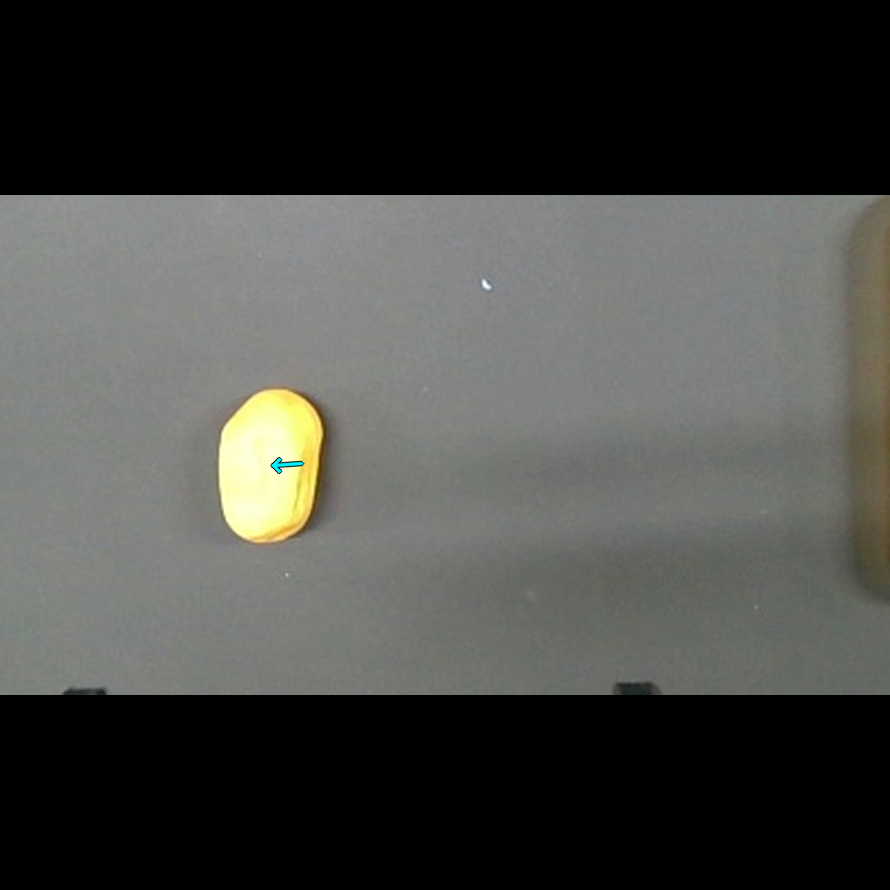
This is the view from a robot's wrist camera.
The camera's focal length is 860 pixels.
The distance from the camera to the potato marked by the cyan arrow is 49.5 cm.
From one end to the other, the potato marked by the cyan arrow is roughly 9.2 cm.
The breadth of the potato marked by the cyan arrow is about 6.1 cm.
